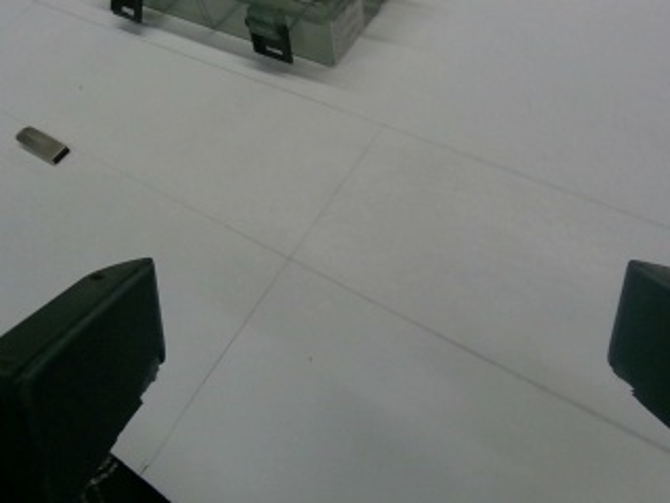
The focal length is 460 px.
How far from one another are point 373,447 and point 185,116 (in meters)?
0.212

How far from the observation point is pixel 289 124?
259 mm

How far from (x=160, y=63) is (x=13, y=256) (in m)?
0.148

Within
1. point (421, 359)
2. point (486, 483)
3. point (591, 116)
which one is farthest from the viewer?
point (591, 116)

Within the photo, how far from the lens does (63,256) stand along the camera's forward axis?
0.237 metres

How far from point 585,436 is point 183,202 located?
213 millimetres

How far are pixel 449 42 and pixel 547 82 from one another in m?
0.063

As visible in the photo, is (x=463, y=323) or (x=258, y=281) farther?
(x=258, y=281)

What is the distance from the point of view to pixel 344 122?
254 mm

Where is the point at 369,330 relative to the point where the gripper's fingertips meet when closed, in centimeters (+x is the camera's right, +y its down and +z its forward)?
(0.4, 2.8, 8.6)

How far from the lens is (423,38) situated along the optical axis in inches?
10.92

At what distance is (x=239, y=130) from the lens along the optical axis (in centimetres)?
26.2

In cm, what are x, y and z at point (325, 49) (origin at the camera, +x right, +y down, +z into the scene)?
(-0.5, -11.7, 26.3)

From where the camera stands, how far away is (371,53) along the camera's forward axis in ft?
0.909

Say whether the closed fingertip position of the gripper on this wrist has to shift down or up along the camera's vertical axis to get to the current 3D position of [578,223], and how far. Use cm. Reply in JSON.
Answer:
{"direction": "up", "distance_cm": 2.0}

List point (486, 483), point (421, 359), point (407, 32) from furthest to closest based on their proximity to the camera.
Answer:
1. point (407, 32)
2. point (421, 359)
3. point (486, 483)

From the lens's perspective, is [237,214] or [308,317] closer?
[308,317]

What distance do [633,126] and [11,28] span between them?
0.419 m

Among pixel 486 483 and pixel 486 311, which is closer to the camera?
pixel 486 483

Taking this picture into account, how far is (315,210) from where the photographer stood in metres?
0.230

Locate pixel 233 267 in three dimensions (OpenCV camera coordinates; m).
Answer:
(-0.049, 0.008, 0.221)

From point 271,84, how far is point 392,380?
188 millimetres

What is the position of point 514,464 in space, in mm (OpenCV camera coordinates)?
(67, 79, 167)

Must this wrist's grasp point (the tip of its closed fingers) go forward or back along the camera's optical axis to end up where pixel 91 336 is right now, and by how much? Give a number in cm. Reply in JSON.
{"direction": "back", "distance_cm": 4.4}

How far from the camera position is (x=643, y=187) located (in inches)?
8.38

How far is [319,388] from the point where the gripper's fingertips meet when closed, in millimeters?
94

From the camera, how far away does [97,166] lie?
10.38 inches
